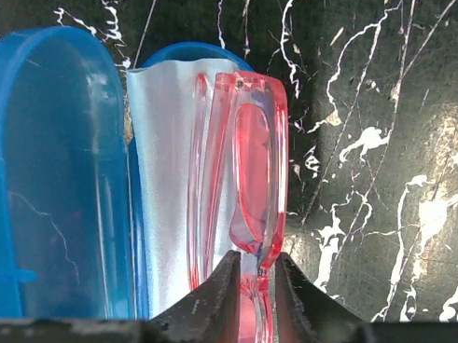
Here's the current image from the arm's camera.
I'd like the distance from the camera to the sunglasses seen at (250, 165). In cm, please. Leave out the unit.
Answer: 14.3
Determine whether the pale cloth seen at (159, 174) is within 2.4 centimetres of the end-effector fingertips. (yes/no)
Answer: no
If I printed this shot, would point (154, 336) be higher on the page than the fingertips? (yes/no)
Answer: no
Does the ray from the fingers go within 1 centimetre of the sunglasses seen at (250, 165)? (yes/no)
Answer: no
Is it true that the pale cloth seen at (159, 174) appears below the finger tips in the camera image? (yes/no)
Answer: no
